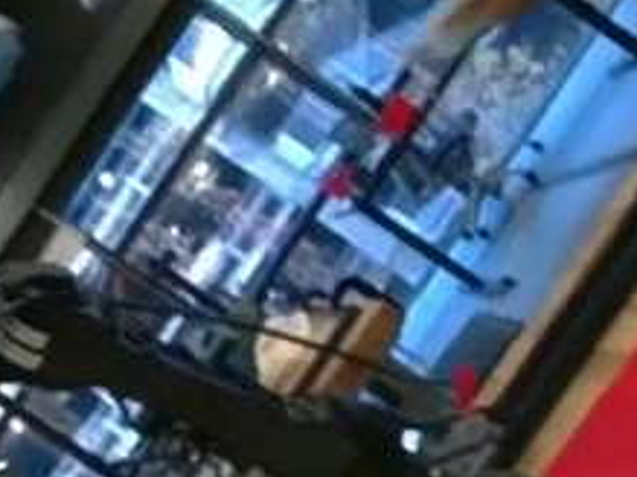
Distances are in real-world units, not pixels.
Prompt: distance the point at (335, 56) and the point at (120, 7)
No need to be exact.
Response: Somewhere around 98 cm.

Prompt: Give me the range from the camera to the point at (111, 45). No need to be exact.
Response: Maybe 424 cm.

Prompt: the depth at the point at (431, 103)? No need to be exact.
Response: Around 439 cm.

Prompt: Quick check: how far is the point at (219, 149) from the point at (228, 10)? No need to be exact.
Response: About 61 cm apart.

Prompt: What's the depth to the point at (228, 10)? No need to be exact.
Response: Roughly 430 cm.

Prompt: What is the Euclidean distance between the point at (431, 103) and the point at (234, 283)? No need to be exact.
Response: Estimated: 118 cm.

